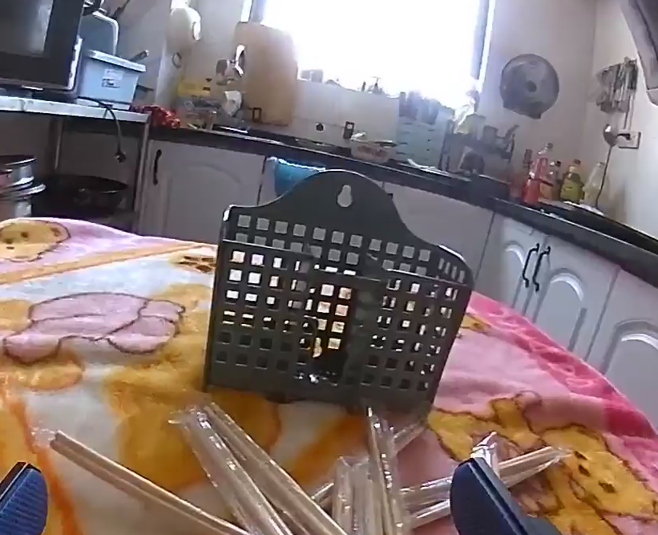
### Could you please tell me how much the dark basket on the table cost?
The photo can't show that.

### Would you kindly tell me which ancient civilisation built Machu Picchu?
The Inca

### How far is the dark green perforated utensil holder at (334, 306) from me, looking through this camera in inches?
13.3 inches.

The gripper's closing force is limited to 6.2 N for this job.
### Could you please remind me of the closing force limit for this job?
6.2 N

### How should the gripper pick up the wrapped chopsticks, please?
Grip one packet gently around its middle and lift it slowly so the thin wrapper doesn't tear.

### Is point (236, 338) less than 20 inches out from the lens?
Yes.

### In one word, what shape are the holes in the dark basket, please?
Square

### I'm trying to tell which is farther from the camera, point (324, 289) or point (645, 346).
Point (645, 346).

